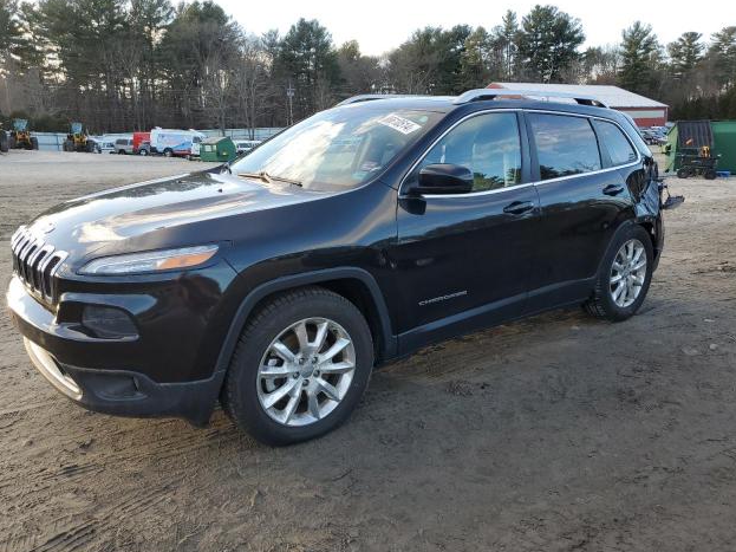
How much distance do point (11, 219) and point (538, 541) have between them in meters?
10.9

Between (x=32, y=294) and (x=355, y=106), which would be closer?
(x=32, y=294)

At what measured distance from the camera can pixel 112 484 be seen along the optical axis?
2.92 metres

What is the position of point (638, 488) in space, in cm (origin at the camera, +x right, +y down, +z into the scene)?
(129, 101, 291)

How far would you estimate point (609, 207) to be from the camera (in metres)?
4.74

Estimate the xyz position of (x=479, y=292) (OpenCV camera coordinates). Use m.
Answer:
(0.70, 0.10, 3.88)

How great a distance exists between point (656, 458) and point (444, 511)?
1232 mm

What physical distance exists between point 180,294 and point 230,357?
0.41 m

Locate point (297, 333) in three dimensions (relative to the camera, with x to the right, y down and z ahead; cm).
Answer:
(-36, 29, 311)

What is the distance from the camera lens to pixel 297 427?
3.19 metres

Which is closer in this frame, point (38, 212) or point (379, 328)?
point (379, 328)

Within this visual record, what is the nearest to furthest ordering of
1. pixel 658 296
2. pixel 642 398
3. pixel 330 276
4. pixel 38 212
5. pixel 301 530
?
pixel 301 530 < pixel 330 276 < pixel 642 398 < pixel 658 296 < pixel 38 212

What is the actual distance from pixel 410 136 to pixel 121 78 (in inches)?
3183

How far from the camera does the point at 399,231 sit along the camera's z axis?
341 centimetres

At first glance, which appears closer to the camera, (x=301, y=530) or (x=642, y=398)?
(x=301, y=530)

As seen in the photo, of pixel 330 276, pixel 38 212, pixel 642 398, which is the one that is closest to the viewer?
pixel 330 276

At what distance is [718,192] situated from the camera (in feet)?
51.8

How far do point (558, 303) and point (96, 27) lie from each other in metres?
80.0

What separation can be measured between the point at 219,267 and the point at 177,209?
0.54 m

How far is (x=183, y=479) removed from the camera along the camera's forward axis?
296cm

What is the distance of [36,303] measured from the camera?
2994 mm

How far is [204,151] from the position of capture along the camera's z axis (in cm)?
3983

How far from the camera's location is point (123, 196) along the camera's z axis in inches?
142
